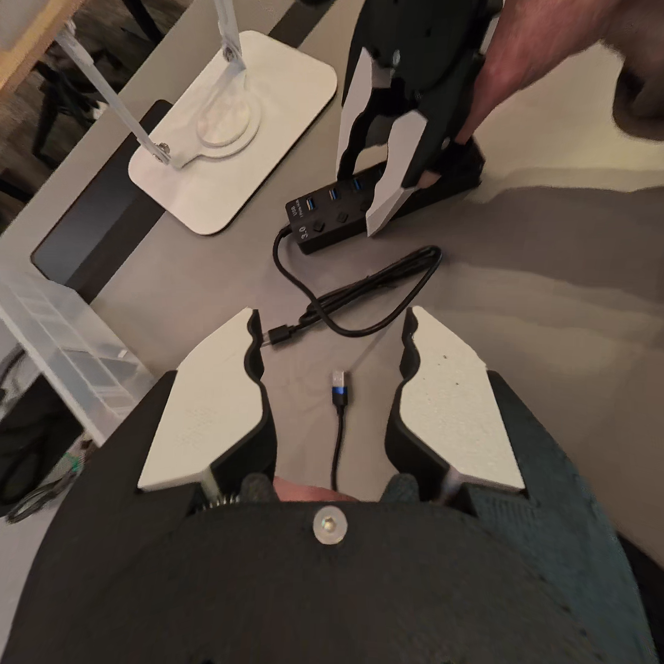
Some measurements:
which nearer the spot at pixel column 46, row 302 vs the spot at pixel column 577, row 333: spot at pixel column 577, row 333
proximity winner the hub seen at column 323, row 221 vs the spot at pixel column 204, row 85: hub seen at column 323, row 221
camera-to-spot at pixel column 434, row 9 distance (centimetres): 13
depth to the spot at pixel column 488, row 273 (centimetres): 23
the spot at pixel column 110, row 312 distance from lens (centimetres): 30
